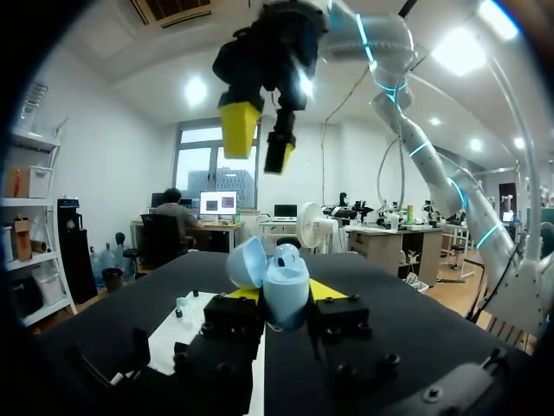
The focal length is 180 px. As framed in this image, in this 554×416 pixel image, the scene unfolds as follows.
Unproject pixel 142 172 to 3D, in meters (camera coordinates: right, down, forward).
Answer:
(-2.159, -0.603, 2.084)

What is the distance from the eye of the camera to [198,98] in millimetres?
1997

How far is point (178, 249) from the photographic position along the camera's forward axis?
5.159 ft

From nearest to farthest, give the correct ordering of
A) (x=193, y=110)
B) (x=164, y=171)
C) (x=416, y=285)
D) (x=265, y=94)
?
1. (x=416, y=285)
2. (x=265, y=94)
3. (x=193, y=110)
4. (x=164, y=171)

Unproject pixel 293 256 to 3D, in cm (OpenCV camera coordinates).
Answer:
(0.5, 2.6, 10.6)

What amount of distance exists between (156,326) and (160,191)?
3.12m

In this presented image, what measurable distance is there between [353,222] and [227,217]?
1.59m

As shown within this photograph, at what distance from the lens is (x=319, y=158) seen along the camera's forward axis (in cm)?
277.6

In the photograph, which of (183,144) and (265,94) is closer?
(265,94)

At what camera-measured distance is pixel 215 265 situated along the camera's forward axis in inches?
20.41

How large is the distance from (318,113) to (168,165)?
273.0 centimetres

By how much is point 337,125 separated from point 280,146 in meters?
3.11

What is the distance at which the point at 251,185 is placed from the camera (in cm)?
285.3

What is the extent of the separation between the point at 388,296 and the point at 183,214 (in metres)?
1.96

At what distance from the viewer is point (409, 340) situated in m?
0.16

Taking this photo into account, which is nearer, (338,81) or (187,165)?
(338,81)

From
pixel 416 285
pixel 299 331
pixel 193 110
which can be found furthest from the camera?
pixel 193 110

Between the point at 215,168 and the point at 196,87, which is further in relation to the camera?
the point at 215,168

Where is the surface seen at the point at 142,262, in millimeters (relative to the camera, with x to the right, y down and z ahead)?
(-1900, 668, 1806)

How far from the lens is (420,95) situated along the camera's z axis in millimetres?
1541

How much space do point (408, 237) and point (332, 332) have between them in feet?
6.37

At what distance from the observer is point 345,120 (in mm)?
2647

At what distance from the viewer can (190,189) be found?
2.82 m
